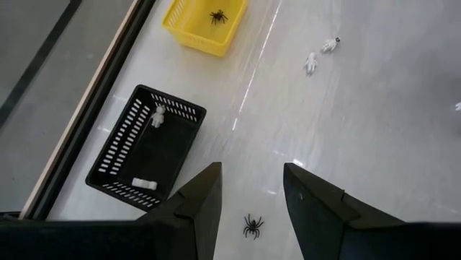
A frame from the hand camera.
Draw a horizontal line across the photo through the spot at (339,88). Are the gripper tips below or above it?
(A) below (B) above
(A) below
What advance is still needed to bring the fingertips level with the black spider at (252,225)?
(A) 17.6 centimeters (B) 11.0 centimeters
(A) 17.6 centimeters
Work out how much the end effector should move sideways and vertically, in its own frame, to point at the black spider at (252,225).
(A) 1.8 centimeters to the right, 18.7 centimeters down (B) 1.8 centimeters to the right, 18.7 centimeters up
(A) 1.8 centimeters to the right, 18.7 centimeters down
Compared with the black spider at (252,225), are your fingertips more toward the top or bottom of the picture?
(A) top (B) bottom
(A) top
